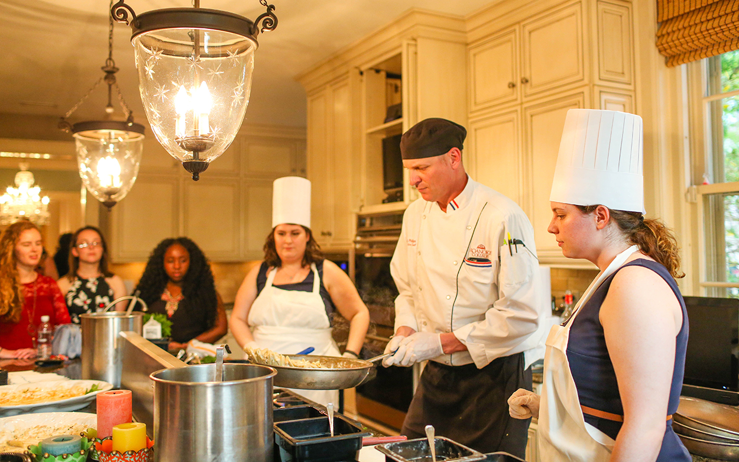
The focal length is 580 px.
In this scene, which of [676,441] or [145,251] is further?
[145,251]

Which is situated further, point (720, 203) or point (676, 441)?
point (720, 203)

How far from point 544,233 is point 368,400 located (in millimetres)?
1712

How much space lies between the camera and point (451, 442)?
106 centimetres

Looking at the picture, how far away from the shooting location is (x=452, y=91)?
3543 mm

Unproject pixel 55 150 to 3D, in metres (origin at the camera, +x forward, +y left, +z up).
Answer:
(5.66, 3.05, 0.78)

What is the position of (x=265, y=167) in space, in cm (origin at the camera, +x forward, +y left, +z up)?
(637, 114, 70)

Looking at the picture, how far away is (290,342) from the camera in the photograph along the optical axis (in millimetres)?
2672

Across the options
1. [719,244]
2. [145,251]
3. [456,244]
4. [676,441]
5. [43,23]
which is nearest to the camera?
[676,441]

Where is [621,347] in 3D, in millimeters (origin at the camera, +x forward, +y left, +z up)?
(1055, -456, -211)

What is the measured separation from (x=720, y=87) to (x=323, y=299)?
210cm

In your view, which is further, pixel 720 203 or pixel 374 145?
pixel 374 145

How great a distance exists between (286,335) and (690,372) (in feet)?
5.50

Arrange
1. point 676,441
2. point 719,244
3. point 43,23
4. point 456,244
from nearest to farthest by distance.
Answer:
1. point 676,441
2. point 456,244
3. point 719,244
4. point 43,23

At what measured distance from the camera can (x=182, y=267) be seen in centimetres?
396

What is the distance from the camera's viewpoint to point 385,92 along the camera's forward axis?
407cm

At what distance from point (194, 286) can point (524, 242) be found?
2.65 metres

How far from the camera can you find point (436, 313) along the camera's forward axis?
2.15m

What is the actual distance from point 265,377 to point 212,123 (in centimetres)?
58

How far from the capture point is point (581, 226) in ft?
4.10

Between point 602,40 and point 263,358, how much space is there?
90.3 inches

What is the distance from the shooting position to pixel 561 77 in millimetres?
2918

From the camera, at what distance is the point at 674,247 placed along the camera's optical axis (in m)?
1.24
